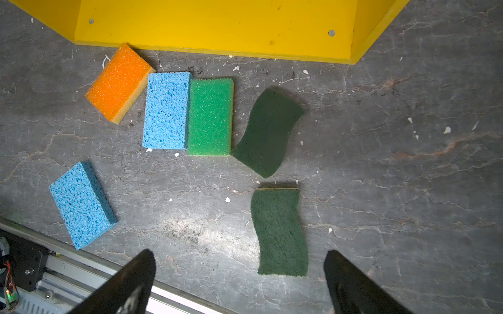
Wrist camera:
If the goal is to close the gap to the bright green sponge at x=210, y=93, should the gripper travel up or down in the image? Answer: up
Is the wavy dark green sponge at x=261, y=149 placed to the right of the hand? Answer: yep
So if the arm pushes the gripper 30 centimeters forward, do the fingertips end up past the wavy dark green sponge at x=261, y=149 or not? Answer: yep
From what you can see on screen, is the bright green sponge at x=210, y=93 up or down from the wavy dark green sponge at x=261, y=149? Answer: up
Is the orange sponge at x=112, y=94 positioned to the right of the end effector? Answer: nope
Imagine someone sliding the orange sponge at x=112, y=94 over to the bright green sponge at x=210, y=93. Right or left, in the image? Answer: right
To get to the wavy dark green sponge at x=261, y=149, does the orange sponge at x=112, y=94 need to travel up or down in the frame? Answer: down
